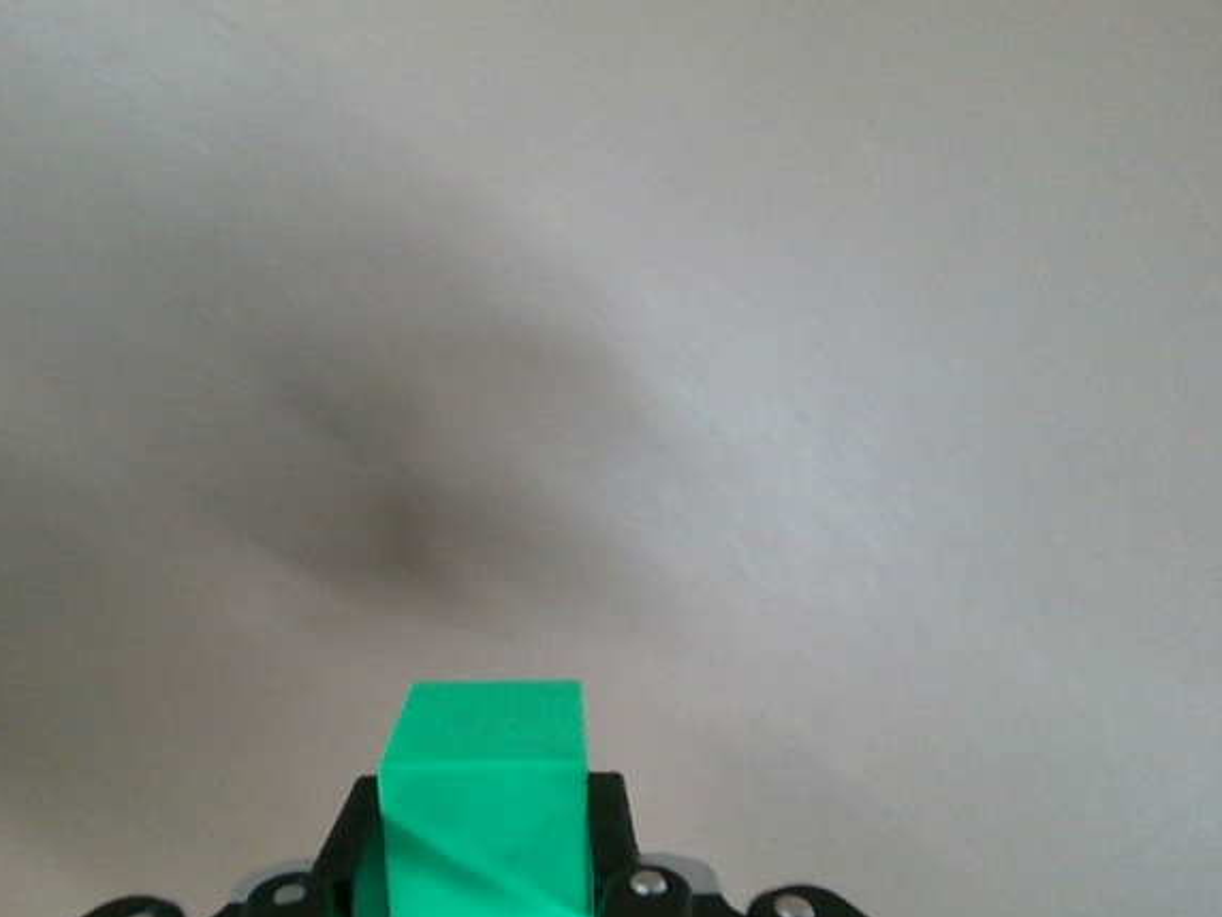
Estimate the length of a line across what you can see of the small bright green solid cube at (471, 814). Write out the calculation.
Physical span ≈ 3.3 cm
Edges: (382, 818), (587, 809)
Apparent span = sqrt((587 - 382)^2 + (818 - 809)^2) = 205 px
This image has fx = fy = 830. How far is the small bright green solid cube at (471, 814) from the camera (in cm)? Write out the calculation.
Distance from the camera = focal length * physical span / apparent span = 830 * 3.3 / 205 = 13.4 cm
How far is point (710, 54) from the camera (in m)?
0.251
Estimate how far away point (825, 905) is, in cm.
10.7
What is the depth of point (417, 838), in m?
0.135
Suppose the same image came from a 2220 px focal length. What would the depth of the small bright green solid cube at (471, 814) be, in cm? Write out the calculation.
Distance from the camera = focal length * physical span / apparent span = 2220 * 3.3 / 205 = 35.7 cm
